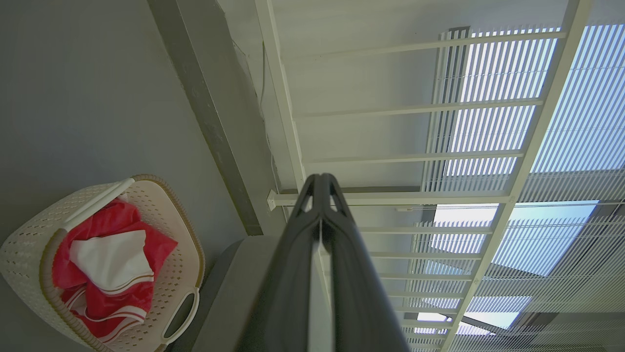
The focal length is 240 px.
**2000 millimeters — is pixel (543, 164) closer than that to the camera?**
Yes

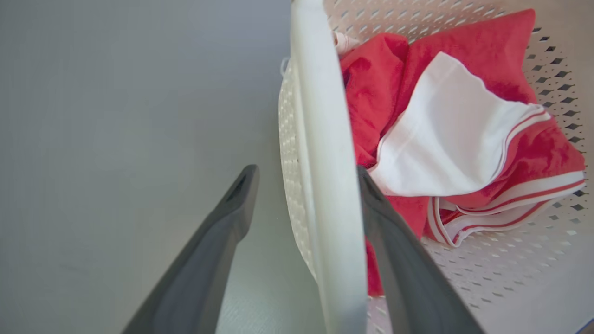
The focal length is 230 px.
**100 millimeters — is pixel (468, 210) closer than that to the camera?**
No

